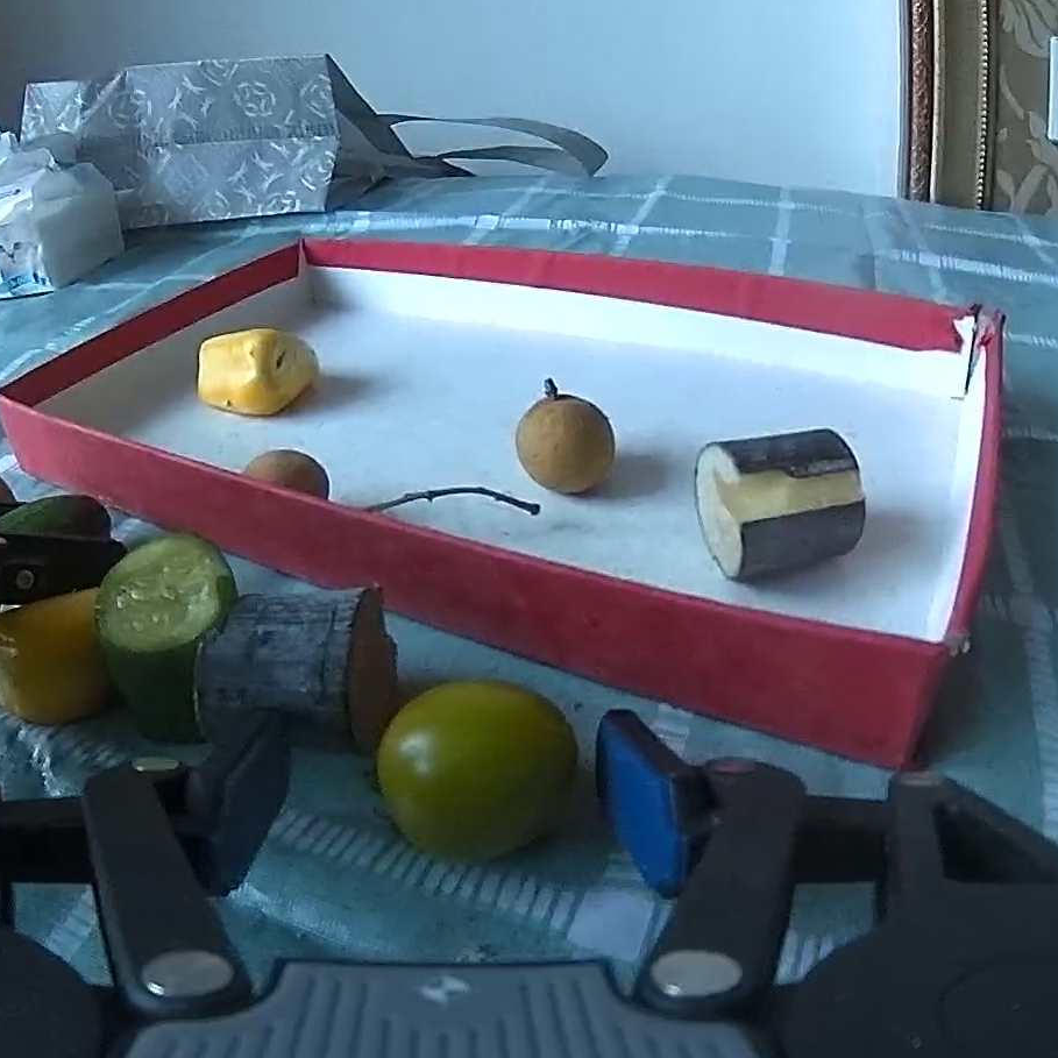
For the green round fruit at column 475, row 768 and the yellow chunk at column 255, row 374 to be equally far from the camera by moving only the green round fruit at column 475, row 768, should the green round fruit at column 475, row 768 go toward the camera or away from the camera? Return JSON.
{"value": "away from the camera"}
Going to the green round fruit at column 475, row 768 after the yellow chunk, would the gripper head left or right? Return JSON.
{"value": "right"}
Suppose scene points in front of the lens get negative z values. Which object's z is the maximum of the two, the green round fruit at column 475, row 768 or the yellow chunk? Return JSON.
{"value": "the green round fruit"}
If this photo is mirrored horizontally, which side of the green round fruit at column 475, row 768 will the yellow chunk be on, left or right? Return JSON.
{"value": "right"}
